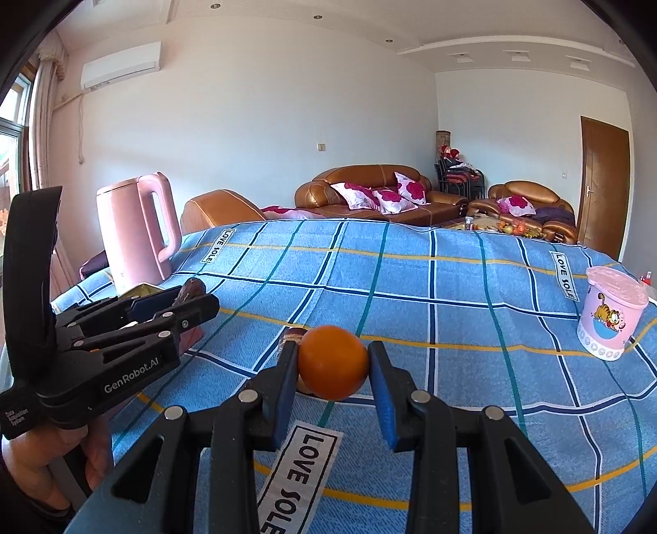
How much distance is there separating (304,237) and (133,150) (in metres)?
2.27

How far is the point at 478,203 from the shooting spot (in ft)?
9.12

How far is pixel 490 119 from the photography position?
9.144 ft

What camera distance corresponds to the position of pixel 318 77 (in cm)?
219.4

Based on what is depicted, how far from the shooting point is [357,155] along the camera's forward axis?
2.89 m

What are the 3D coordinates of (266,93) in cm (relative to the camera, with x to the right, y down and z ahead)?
(-66.2, -193.4, 198.6)

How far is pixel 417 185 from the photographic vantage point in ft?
9.60

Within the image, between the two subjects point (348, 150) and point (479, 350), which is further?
point (348, 150)

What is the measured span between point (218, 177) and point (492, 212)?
3114mm

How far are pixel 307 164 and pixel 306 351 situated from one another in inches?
110.44

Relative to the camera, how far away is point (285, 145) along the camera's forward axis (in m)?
2.34

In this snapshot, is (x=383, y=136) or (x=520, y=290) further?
(x=383, y=136)

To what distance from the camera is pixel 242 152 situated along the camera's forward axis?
211.8 cm

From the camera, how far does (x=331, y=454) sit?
143mm

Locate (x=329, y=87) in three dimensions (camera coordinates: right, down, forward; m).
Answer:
(-0.022, -2.307, 2.328)

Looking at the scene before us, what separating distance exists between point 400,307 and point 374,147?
3301 millimetres

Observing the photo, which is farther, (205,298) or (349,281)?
(349,281)

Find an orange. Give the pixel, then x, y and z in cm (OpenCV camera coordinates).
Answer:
[333,362], at (0.1, 3.5, 10.6)
